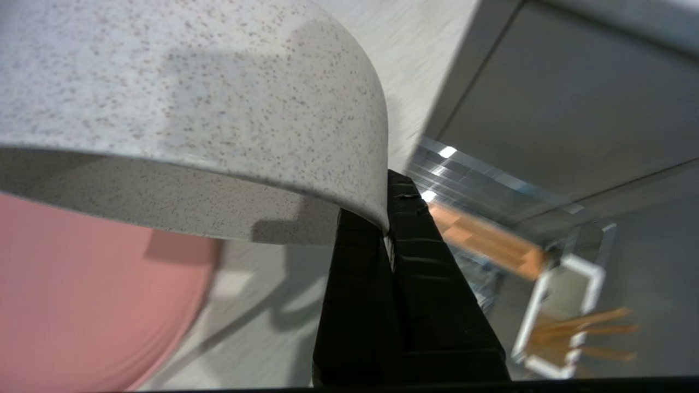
Operator: how far away is pixel (125, 328) from pixel (568, 310)
Use inches.
Robot: A string stretched from pixel (568, 310) to pixel (125, 328) would measure 20.7 inches.
Operator: Range to pixel (31, 365), in inches?
Robot: The camera is separated from pixel (31, 365) by 8.9 inches.
Operator: Camera-to-pixel (568, 310) range, in inches?
Robot: Pixel (568, 310) sits 19.3 inches from the camera.
Operator: Estimate the camera's range to pixel (125, 328). Use inches.
Robot: Seen from the camera, pixel (125, 328) lies at a depth of 9.1 inches.
Operator: Estimate the true distance between pixel (292, 269) and pixel (64, 228). Use inches.
Robot: The distance of pixel (292, 269) from pixel (64, 228) is about 6.3 inches.
